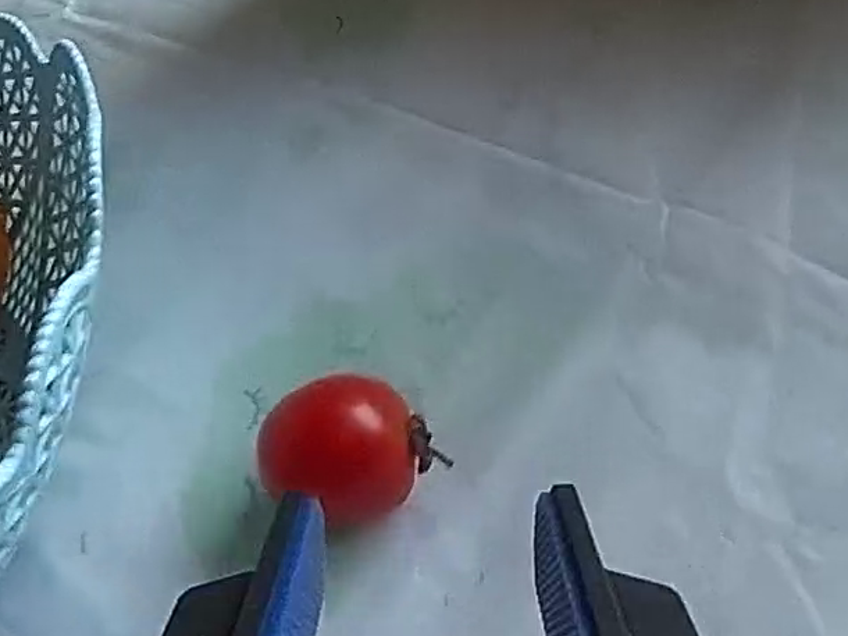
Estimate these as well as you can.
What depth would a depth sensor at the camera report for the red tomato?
5.7 inches

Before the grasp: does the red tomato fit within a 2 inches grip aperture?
yes

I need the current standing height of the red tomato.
0.9 inches

